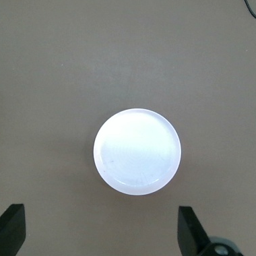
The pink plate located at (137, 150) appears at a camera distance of 56.3cm.
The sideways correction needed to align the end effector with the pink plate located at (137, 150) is 5.1cm right.
